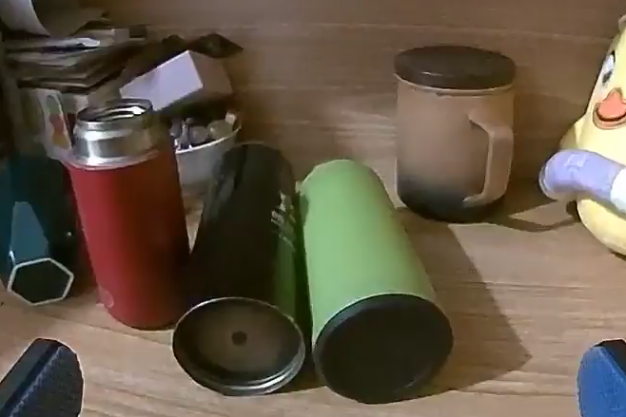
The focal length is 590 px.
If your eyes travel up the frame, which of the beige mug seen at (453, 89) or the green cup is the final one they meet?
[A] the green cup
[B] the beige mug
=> [B] the beige mug
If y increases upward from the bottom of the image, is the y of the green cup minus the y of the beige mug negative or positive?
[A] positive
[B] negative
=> [B] negative
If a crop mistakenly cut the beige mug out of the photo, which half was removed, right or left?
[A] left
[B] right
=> [B] right
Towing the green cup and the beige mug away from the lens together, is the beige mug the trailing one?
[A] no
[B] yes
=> [A] no
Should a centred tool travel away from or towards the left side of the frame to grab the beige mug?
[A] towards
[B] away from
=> [B] away from
